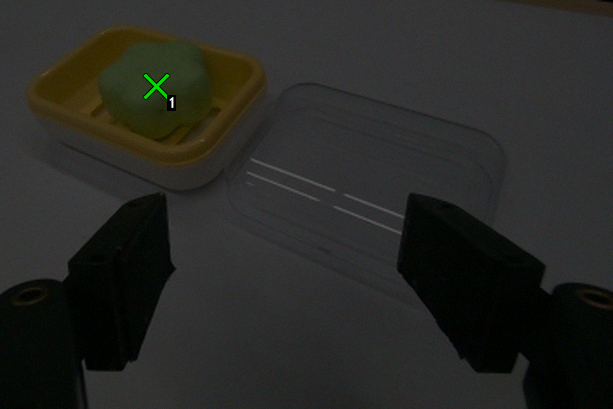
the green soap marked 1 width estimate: 6 centimeters
